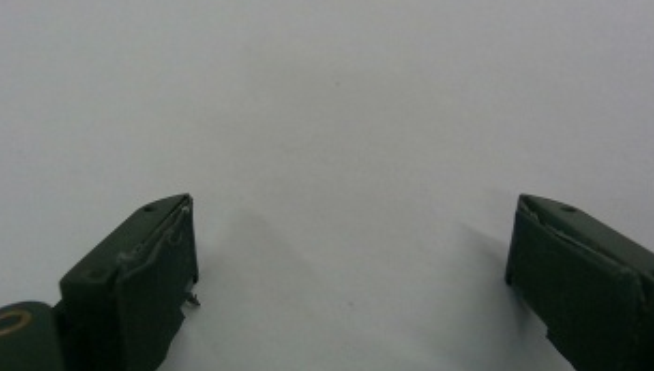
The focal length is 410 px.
(1) Which would the camera see as farther away: pixel (x=551, y=2) or pixel (x=587, y=364)?
Solution: Pixel (x=551, y=2)
(2) Which would the camera see as farther away: pixel (x=328, y=255) or pixel (x=231, y=124)?
Solution: Pixel (x=231, y=124)
(3) Which would the camera see as farther away: pixel (x=323, y=296) or pixel (x=227, y=130)?
Solution: Pixel (x=227, y=130)
(4) Any idea how far pixel (x=355, y=167) is from pixel (x=328, y=255), in inches?
Solution: 1.1 inches
(5) Camera distance of pixel (x=355, y=167), in inches?
Solution: 4.6 inches
